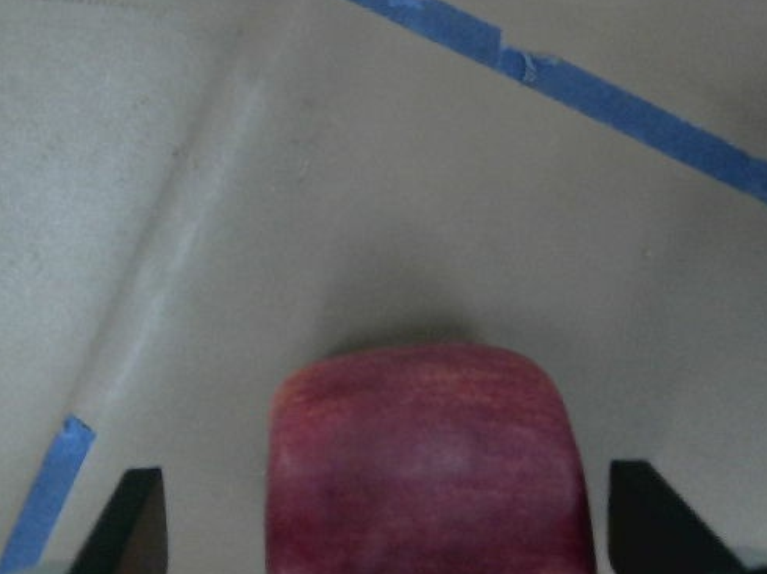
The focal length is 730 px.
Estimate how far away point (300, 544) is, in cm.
13.7
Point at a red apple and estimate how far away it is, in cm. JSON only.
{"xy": [427, 469], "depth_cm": 13.6}
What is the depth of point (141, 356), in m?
0.197
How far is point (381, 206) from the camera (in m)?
0.191
